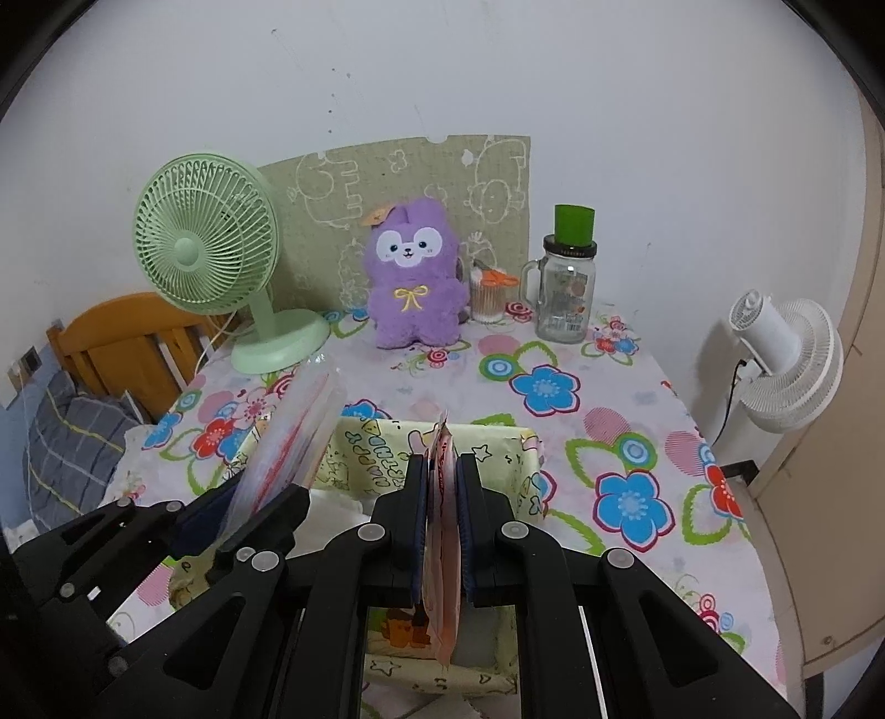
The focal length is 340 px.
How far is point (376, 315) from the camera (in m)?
0.452
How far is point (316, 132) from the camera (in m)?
0.397
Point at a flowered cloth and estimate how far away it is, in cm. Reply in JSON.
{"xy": [631, 475], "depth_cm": 27.2}
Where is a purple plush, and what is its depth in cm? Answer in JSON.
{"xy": [416, 298], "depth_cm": 43.0}
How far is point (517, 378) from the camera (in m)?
0.398
